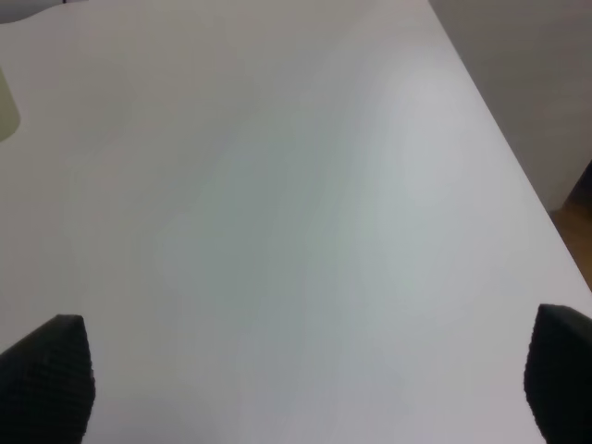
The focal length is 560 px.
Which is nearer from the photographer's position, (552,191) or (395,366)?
(395,366)

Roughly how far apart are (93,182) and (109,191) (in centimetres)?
1.7

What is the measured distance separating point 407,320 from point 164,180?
0.216 meters

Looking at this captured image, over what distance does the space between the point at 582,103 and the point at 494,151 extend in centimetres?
59.4

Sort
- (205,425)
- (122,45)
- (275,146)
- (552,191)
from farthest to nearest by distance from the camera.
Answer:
(552,191) → (122,45) → (275,146) → (205,425)

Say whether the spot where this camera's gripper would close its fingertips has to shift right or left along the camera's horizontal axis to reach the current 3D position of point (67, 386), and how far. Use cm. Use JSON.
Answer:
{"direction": "left", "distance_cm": 4.8}

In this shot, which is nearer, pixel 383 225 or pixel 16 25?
pixel 383 225

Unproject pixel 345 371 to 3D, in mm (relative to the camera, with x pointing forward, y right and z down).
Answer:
(339, 31, 89)

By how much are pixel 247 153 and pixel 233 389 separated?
203 millimetres

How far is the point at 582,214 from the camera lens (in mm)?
1395

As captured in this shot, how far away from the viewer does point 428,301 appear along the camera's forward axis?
37.0 cm

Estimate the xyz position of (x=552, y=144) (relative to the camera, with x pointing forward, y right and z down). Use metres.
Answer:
(1.032, 0.474, -0.148)

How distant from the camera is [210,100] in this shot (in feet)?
1.653

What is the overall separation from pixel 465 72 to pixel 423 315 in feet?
0.896

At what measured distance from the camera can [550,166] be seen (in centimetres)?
110.0

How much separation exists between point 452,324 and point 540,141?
77.2 centimetres

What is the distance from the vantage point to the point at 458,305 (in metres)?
0.368

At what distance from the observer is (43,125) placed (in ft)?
1.587

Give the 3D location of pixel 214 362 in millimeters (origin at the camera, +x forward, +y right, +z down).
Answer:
(344, -49, 84)

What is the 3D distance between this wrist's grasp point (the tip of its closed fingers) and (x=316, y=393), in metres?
0.222

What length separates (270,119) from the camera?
48.7cm

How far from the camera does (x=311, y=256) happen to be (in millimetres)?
394

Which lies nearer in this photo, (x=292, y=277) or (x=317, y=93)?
(x=292, y=277)

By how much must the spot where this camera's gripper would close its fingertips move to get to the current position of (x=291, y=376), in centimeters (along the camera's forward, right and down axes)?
(21.8, -0.6, 6.0)

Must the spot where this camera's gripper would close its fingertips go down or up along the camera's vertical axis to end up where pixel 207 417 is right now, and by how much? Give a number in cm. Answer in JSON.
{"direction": "down", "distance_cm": 8.0}

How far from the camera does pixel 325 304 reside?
36.9 centimetres

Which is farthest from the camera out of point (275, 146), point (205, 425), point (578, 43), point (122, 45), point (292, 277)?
point (578, 43)
